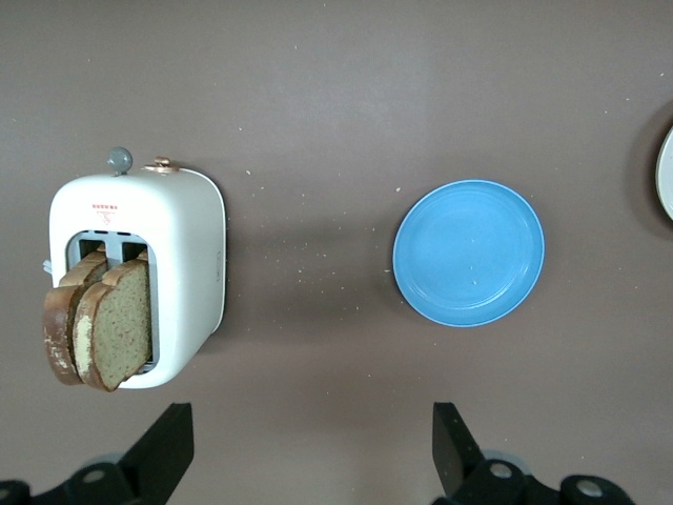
Is the spot at pixel x=33, y=351 less than 0.8 metres away from where the picture was taken?
=> Yes
Looking at this photo, would you say the spot at pixel x=453, y=149 is nearer to the camera than the spot at pixel x=125, y=327?
=> No
Depth estimate for the spot at pixel x=228, y=72, please. Report lengths in meters. Number only.
=> 0.503
What margin of depth does the spot at pixel x=534, y=261 have over the spot at pixel x=64, y=315 in meters? Number only.
=> 0.201
Give me the range from the camera to the spot at pixel x=48, y=340. Report lengths in meters. Number only.
=> 0.339
